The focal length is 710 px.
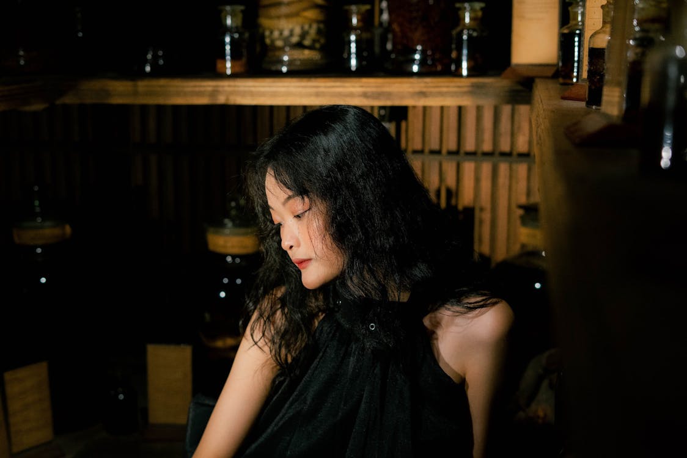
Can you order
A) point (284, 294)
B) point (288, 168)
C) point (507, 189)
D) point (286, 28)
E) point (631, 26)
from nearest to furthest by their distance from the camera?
point (631, 26) → point (288, 168) → point (284, 294) → point (286, 28) → point (507, 189)

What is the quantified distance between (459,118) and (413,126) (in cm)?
16

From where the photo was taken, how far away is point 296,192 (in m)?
1.38

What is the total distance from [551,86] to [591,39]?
0.39 m

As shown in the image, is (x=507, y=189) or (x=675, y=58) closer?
(x=675, y=58)

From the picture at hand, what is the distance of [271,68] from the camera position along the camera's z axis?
201 cm

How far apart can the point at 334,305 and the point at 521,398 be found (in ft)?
2.30

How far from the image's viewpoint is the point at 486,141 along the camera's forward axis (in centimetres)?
242

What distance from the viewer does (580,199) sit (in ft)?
1.34

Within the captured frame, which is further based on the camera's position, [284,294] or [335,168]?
[284,294]

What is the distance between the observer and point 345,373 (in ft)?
5.21

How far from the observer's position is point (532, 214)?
2.10 m

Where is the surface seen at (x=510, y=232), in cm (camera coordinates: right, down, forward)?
(58, 1, 246)

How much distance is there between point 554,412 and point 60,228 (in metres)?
1.53

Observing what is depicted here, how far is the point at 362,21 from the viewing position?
2.07 metres

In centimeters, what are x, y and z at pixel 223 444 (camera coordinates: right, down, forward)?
(-27, 49, 160)

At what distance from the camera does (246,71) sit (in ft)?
6.66

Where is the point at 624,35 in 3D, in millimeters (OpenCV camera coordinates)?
(295, -204, 742)

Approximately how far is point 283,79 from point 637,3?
1.25 metres

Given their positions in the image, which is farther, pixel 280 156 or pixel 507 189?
pixel 507 189

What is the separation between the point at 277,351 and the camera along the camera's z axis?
1.60 metres

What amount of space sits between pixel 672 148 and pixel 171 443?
1.96 meters

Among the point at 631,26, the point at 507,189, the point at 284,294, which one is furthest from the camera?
the point at 507,189
